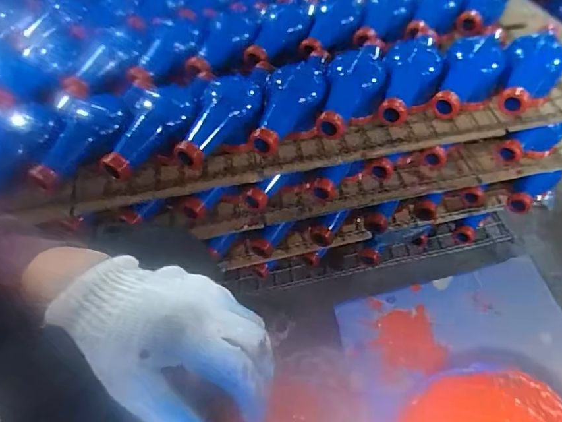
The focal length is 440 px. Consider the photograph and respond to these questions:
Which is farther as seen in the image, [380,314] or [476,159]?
[476,159]

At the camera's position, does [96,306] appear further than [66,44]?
No

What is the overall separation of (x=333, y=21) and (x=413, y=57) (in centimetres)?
19.0

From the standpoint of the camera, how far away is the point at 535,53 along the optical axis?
0.613 metres

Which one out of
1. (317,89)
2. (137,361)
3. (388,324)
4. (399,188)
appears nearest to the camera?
(137,361)

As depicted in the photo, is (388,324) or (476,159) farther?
(476,159)

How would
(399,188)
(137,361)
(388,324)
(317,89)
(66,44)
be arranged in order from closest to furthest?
(137,361) → (388,324) → (317,89) → (399,188) → (66,44)

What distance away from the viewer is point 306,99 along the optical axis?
2.079ft

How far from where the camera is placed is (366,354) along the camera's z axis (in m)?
0.519

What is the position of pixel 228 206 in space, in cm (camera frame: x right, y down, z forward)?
(-8.5, -0.8, 73.2)

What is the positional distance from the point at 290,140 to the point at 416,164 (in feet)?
0.783

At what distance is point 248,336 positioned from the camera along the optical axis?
29.0cm

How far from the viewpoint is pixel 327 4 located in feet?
2.625

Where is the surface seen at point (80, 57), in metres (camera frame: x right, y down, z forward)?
(-0.345, -0.266, 0.783)

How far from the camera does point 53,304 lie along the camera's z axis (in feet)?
0.942

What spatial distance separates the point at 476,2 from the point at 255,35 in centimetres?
40.1

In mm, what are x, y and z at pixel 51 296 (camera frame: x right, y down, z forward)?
(-146, 55, 291)

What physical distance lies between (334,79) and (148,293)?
1.496ft

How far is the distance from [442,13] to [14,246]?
2.543ft

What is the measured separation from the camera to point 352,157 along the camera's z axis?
0.645 meters

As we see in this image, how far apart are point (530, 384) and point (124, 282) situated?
34.3cm

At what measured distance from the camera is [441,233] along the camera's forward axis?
88.1cm

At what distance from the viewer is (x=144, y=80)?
0.698 meters
